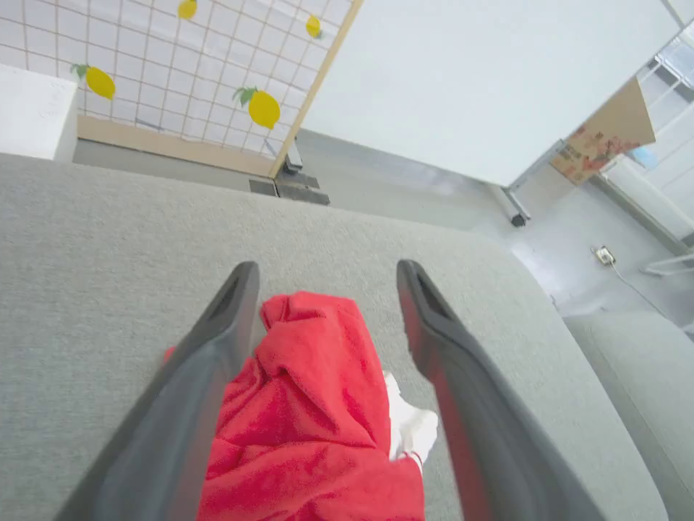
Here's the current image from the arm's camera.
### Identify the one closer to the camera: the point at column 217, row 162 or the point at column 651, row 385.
The point at column 651, row 385

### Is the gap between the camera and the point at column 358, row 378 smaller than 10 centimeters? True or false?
False

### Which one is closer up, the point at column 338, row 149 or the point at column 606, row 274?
The point at column 338, row 149

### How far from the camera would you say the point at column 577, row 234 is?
203.7 centimeters

